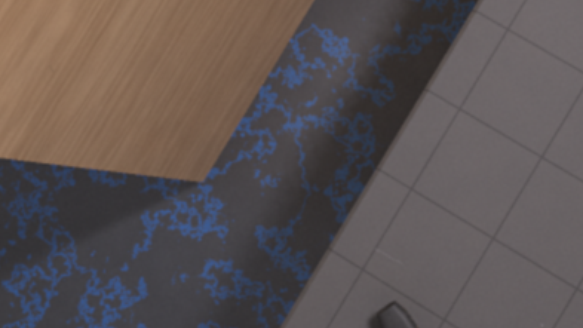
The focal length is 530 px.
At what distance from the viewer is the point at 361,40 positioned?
0.864 metres

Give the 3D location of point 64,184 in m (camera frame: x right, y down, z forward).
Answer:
(-0.376, 0.035, 0.913)

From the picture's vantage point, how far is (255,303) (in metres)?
0.856

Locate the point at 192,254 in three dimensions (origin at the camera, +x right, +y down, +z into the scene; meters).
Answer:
(-0.161, 0.149, 0.876)

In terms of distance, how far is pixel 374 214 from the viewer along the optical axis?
0.241 meters

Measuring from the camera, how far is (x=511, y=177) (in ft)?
0.767

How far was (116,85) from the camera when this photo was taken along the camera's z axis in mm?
486

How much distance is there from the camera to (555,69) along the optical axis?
234 millimetres

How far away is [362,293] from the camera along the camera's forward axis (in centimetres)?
23.9

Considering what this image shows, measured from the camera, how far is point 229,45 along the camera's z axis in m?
0.663

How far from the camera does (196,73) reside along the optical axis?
62.4cm

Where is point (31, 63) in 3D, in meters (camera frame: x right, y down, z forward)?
(-0.175, -0.068, 0.376)
